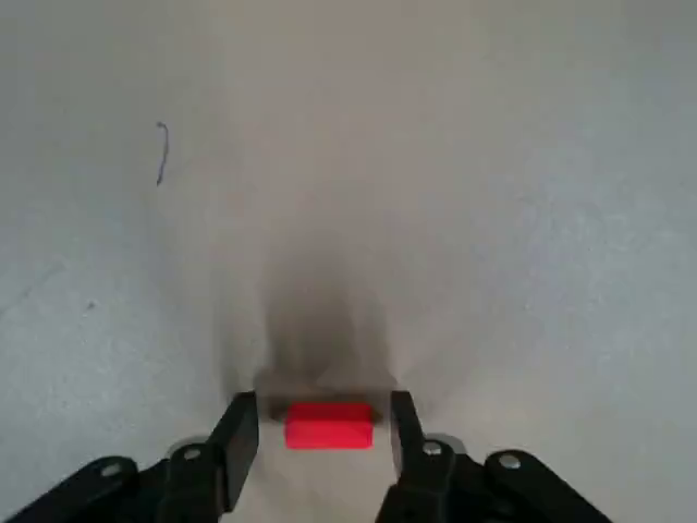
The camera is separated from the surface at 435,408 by 16.0 centimeters.
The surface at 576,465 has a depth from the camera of 16.4 centimeters.
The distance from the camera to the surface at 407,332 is 15.4 centimeters.
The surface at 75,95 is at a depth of 13.9 centimeters.
